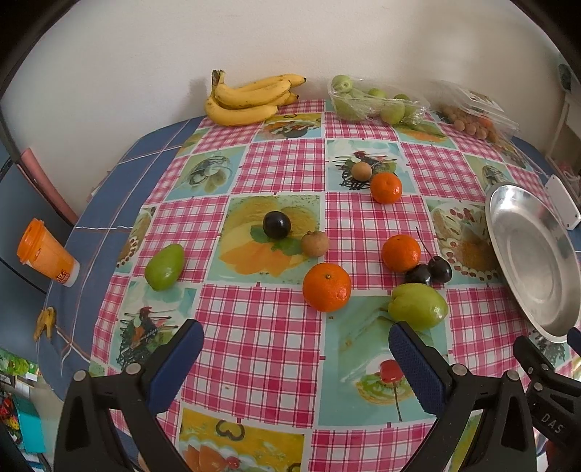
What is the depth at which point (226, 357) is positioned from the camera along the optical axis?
0.18 meters

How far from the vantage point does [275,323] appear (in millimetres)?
189

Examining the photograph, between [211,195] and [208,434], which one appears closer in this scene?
[208,434]

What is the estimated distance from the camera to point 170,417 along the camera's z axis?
0.15m

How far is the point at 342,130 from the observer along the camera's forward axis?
12.82 inches

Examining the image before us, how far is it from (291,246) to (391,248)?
99mm

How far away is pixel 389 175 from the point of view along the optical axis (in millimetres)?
220

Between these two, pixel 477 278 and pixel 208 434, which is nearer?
pixel 208 434

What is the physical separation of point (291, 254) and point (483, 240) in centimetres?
23.6

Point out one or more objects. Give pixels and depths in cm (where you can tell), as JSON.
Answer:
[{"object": "green fruit", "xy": [418, 306], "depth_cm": 14.9}, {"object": "orange cup", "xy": [45, 252]}]

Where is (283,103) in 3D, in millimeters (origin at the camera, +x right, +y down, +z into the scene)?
(-23, -321, 391)

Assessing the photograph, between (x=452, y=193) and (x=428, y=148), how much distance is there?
105mm

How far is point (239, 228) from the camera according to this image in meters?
0.25

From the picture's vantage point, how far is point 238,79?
1.266ft

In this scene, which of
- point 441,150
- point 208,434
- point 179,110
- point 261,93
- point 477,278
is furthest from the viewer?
point 179,110

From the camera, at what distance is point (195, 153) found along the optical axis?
0.36 meters

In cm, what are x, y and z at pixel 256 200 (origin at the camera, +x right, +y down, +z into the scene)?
(-4.6, -6.8, 26.7)

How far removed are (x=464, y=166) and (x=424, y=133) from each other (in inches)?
3.96
